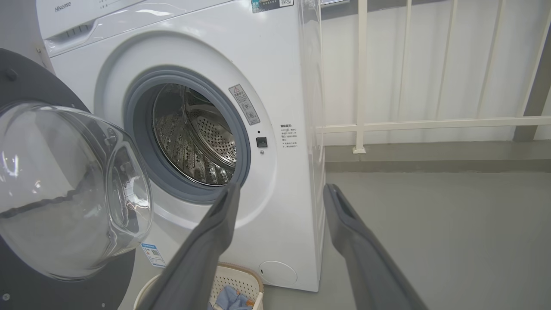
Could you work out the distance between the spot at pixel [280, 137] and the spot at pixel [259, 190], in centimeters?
15.2 cm
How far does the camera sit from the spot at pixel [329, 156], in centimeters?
120.5 cm
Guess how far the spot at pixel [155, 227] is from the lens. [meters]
0.619 m
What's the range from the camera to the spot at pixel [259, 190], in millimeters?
490 mm
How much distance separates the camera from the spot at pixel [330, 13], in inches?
39.6 in
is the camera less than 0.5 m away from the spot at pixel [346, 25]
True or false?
false
